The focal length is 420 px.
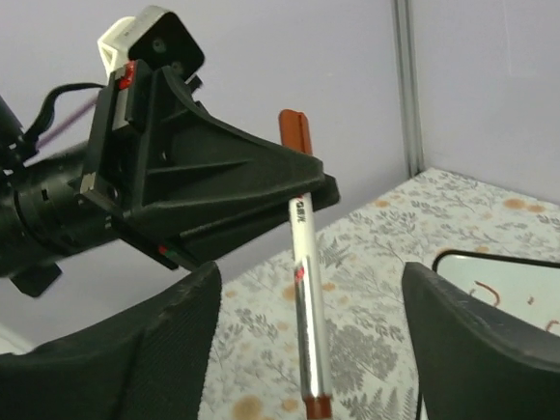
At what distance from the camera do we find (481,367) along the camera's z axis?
0.078 metres

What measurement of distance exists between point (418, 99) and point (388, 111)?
0.072 m

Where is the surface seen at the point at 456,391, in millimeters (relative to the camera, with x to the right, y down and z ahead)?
(41, 42, 92)

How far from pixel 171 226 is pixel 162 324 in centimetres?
9.6

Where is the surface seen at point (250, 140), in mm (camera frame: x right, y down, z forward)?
(-13, -32, 196)

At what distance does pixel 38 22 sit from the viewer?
55.9cm

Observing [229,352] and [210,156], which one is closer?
[210,156]

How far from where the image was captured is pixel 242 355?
603 millimetres

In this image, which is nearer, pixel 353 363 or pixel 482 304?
pixel 482 304

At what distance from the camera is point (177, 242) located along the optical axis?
0.203 metres

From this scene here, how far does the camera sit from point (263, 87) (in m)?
0.741

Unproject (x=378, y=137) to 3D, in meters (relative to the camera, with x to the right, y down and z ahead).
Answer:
(0.221, -0.161, 0.920)

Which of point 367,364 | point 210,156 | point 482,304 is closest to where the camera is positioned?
point 482,304

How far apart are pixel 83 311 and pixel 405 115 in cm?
74.9

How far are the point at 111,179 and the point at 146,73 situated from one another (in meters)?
0.068

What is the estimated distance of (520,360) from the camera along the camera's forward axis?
0.063 metres

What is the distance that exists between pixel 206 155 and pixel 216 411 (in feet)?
1.427

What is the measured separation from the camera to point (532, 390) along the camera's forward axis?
0.192 ft

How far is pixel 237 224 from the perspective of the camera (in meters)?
0.194

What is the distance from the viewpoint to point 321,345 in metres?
0.153

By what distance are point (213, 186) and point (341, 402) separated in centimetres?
40.6

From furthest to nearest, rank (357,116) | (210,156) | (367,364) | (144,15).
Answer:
(357,116)
(367,364)
(144,15)
(210,156)

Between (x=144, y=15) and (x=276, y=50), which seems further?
(x=276, y=50)
